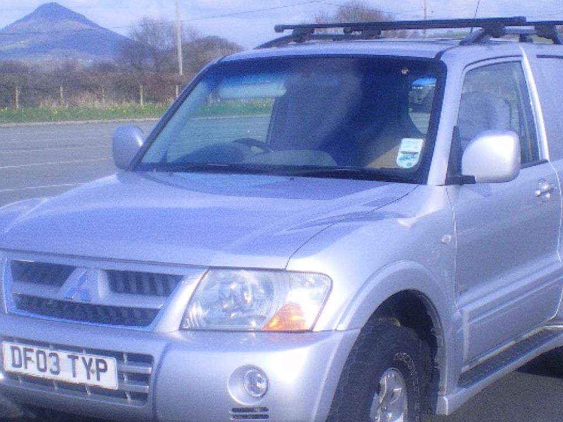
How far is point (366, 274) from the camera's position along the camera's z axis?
420cm

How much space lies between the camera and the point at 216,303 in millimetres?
4040

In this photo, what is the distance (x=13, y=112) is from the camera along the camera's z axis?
51238 millimetres

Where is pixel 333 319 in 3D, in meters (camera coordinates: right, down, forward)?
(0.18, 0.39, 4.02)

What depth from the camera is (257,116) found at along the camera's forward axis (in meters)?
6.00

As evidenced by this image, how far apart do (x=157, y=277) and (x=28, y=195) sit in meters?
13.2

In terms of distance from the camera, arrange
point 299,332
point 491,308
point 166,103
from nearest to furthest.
point 299,332, point 491,308, point 166,103

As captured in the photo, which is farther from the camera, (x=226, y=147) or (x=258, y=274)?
(x=226, y=147)

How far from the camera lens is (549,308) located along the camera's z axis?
5978 mm

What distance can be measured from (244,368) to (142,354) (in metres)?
0.38

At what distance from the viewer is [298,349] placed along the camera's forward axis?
3.92 metres

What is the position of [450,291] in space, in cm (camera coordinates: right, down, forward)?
(73, 35, 489)

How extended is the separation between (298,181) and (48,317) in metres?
1.36

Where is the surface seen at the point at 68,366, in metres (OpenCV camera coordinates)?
(-0.78, 0.57, 4.15)

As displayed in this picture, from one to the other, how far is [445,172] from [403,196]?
0.35m

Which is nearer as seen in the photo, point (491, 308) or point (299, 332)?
point (299, 332)

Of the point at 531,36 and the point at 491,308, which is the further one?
the point at 531,36

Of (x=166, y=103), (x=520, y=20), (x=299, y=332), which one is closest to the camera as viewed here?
(x=299, y=332)

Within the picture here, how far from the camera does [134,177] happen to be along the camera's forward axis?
18.2 feet

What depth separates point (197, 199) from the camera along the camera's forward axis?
4.79m

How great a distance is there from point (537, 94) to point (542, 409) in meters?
1.71

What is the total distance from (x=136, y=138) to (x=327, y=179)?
1.33 m

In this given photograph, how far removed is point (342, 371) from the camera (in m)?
4.14
